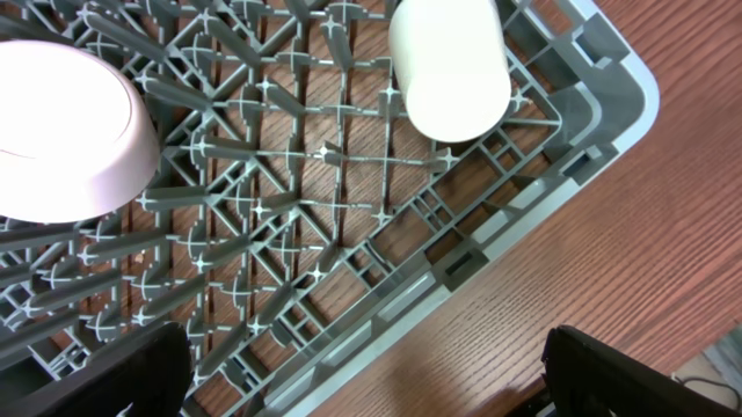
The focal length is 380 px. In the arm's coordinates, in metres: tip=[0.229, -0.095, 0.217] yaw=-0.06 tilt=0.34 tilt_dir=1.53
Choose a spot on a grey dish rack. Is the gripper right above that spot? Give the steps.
Grey dish rack: pixel (586, 93)
Where the gripper would land: (370, 225)
Error right in the picture ≈ 0.141 m
Error up in the picture ≈ 0.097 m
Picture right, in the arm's axes = (cos(yaw), sin(yaw)) = (cos(-0.06), sin(-0.06)) = (0.998, -0.060)
Picture up, in the arm's axes = (-sin(yaw), cos(yaw)) = (0.060, 0.998)
Move = error right · picture right + error up · picture up = 0.141 · (0.998, -0.060) + 0.097 · (0.060, 0.998) = (0.147, 0.088) m
Target = tip + move = (0.229, -0.095) + (0.147, 0.088) = (0.376, -0.007) m
Length of the move = √(0.147² + 0.088²) = 0.171 m
Lined up (within 0.02 m)? 0.171 ≥ 0.02, so no
